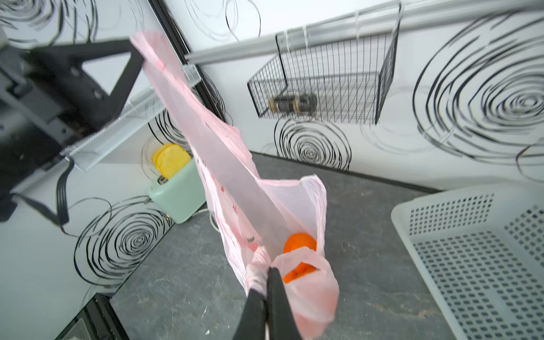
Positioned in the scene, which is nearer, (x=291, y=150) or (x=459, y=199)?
(x=459, y=199)

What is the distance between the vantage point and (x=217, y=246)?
625mm

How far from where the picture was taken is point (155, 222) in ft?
2.496

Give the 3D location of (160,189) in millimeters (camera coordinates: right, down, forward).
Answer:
(-365, 64, 655)

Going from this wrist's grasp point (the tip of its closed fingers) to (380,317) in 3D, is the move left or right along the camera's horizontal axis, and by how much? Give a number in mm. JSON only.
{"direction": "right", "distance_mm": 237}

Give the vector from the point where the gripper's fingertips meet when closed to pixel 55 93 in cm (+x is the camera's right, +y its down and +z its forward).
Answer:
(-17.5, -11.0, 6.2)

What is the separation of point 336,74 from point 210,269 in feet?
2.052

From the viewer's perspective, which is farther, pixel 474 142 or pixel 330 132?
pixel 330 132

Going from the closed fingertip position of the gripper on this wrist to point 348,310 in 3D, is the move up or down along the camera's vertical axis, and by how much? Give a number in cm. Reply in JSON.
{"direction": "down", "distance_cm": 24.0}

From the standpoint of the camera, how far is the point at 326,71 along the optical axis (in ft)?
1.625

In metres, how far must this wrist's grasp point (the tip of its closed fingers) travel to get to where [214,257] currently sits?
0.573

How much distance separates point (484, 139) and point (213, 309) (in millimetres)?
752

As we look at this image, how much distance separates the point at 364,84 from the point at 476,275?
449mm

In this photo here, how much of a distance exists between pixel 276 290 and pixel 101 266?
83.9cm

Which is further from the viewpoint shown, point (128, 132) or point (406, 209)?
point (128, 132)

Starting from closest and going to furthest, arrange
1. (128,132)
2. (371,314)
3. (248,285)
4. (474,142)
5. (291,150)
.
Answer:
(248,285) → (371,314) → (474,142) → (128,132) → (291,150)

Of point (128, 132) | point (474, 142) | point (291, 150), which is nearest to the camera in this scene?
point (474, 142)

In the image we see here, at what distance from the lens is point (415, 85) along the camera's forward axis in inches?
16.94

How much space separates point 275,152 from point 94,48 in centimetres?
72.1

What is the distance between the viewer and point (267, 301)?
0.241 feet

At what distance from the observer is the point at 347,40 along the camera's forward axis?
41.1 centimetres

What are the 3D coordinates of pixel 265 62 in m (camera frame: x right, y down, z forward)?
(-0.005, -0.309, 0.589)

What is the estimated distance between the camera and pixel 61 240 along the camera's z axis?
1.818 feet

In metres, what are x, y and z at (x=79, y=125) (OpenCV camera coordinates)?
(-0.166, -0.036, 0.168)

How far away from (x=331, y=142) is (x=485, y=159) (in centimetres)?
36.9

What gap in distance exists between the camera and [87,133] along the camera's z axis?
6.74 inches

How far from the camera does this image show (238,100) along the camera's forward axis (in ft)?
2.606
